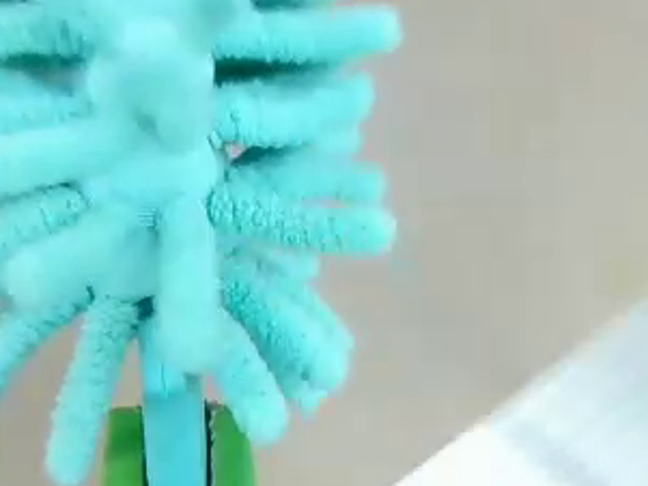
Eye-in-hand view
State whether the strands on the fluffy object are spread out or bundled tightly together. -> The strands are spread out, sticking out in several directions.
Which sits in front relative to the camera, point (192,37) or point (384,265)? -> Point (192,37).
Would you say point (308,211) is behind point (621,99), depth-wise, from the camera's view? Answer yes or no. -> No.
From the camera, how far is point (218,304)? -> 4.1 in.
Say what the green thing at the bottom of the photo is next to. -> The green thing is right next to the flat blue strip at the bottom of the photo, with green showing on both sides of it.
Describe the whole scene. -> A fluffy object with many soft, finger-like strands fills the left side of the photo, above a flat strip with green on either side. Behind it is a plain, blurry greyish-beige surface. A white, pale-edged area fills the lower right corner.
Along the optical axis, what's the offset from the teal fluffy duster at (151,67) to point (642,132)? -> 15.6 in.
